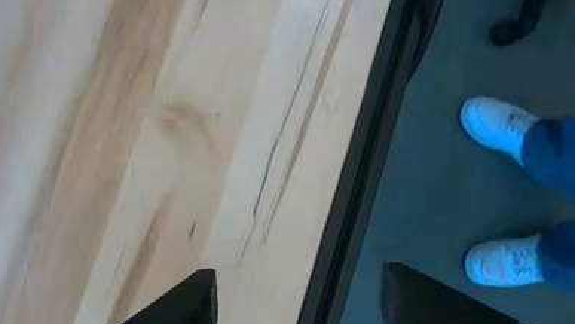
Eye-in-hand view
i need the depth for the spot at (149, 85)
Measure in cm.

The camera is separated from the spot at (149, 85) by 21.9 cm.

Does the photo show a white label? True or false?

False.

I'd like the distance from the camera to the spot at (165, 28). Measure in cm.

The photo places the spot at (165, 28) at a depth of 22.4 cm.

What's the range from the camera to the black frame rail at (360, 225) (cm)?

From the lens, the black frame rail at (360, 225) is about 24.2 cm away.

